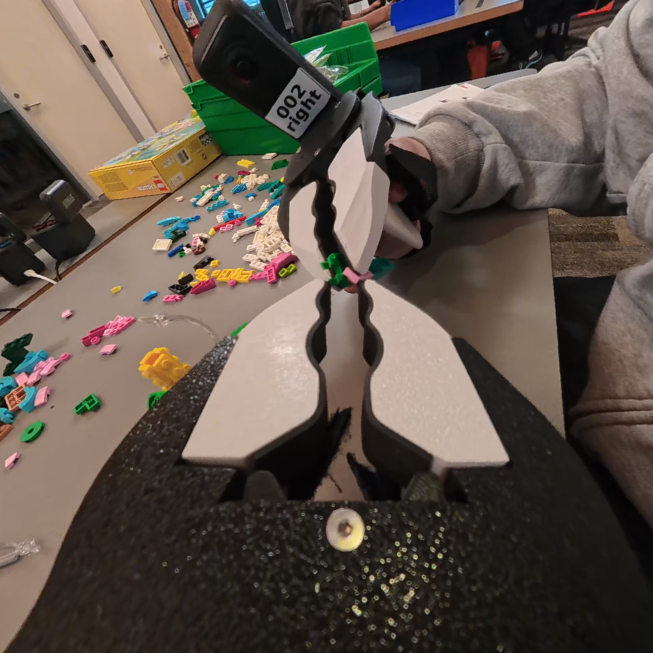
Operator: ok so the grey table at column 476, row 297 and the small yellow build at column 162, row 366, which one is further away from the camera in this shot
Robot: grey table
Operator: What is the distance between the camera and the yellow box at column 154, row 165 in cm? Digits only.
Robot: 55.2
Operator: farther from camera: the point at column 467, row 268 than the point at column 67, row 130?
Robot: No.
